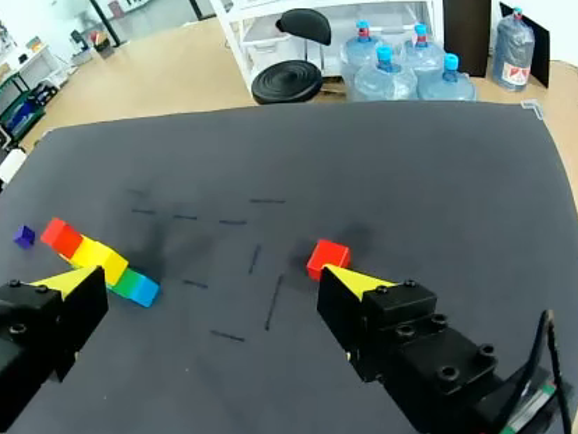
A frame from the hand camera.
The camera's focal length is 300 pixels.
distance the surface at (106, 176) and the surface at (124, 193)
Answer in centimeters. 8.0 cm
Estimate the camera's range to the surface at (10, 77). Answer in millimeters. 2184 mm
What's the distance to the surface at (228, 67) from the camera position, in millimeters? 2003 mm
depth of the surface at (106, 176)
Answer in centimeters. 44.8 cm
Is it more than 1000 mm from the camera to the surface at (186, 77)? Yes
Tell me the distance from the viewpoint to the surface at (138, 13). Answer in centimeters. 268.0 cm
